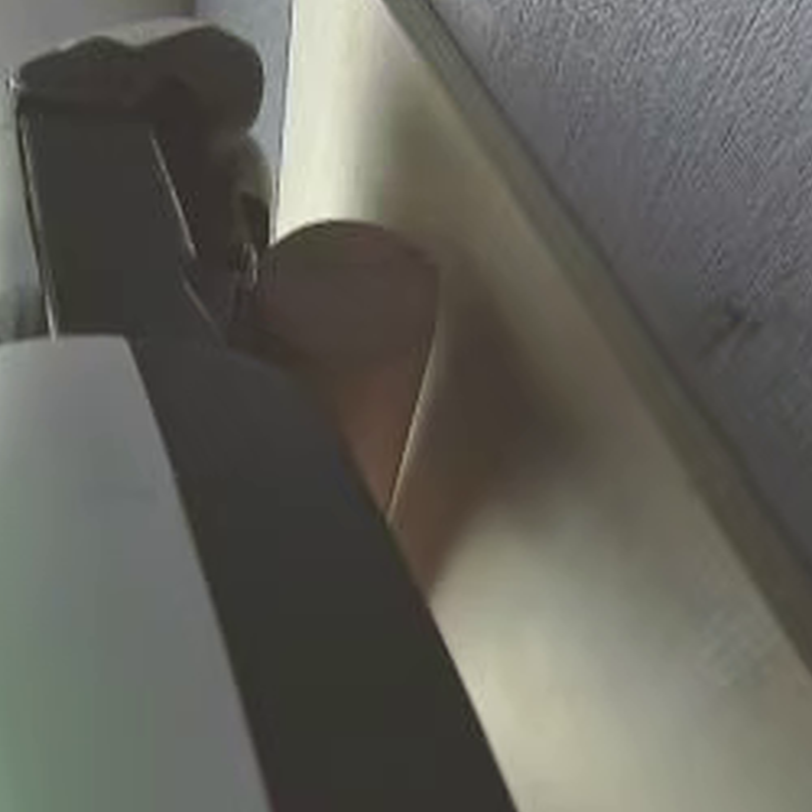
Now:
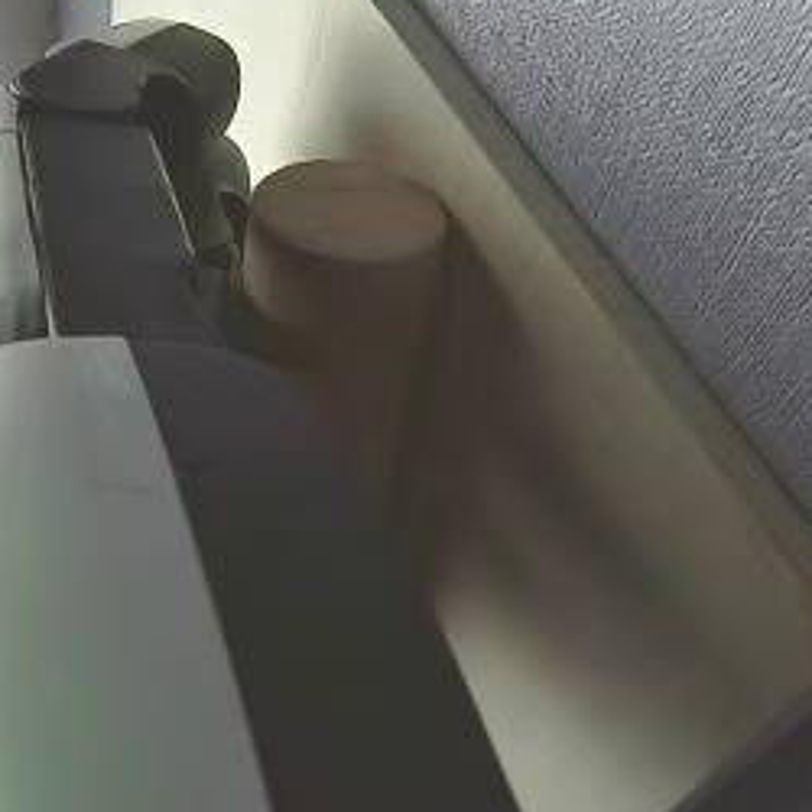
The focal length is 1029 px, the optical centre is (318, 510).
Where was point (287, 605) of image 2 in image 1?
on the gripper
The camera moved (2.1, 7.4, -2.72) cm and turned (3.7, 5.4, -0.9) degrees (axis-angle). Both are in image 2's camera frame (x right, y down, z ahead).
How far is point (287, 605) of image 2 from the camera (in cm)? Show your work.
In image 1: it moves with the camera, so can't triangulate
Depth by eye ~ 6.6 cm
